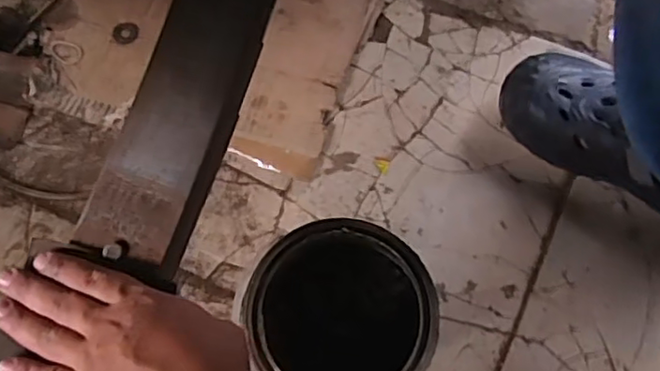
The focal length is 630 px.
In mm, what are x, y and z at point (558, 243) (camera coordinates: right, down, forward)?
(235, 59, 642)

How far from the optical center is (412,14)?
73.2 cm

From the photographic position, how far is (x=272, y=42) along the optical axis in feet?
2.363

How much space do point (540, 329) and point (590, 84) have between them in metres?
0.251

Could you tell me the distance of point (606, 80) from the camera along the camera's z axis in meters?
0.625

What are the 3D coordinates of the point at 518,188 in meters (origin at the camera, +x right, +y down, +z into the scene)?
(0.200, 0.003, 0.657)

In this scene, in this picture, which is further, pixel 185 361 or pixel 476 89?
pixel 476 89

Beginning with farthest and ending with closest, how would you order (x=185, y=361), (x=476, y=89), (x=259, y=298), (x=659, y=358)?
(x=476, y=89) → (x=659, y=358) → (x=259, y=298) → (x=185, y=361)

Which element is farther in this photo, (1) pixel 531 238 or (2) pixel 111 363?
(1) pixel 531 238

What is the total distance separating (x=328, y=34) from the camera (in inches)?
27.96

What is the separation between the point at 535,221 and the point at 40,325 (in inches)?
18.61

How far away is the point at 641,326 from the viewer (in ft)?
2.025

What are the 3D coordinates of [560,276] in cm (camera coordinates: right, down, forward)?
(23.4, 9.2, 63.4)

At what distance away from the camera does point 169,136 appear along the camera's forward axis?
42.9cm

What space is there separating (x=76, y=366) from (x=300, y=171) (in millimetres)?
359

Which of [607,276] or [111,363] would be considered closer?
[111,363]

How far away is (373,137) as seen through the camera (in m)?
0.691

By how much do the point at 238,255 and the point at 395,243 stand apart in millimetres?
221

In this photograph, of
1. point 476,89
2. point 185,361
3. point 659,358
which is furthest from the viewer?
point 476,89

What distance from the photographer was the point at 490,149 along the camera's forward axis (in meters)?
0.678

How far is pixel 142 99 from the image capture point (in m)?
0.429

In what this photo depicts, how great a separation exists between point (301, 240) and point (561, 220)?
11.75 inches

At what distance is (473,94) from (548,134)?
0.098m
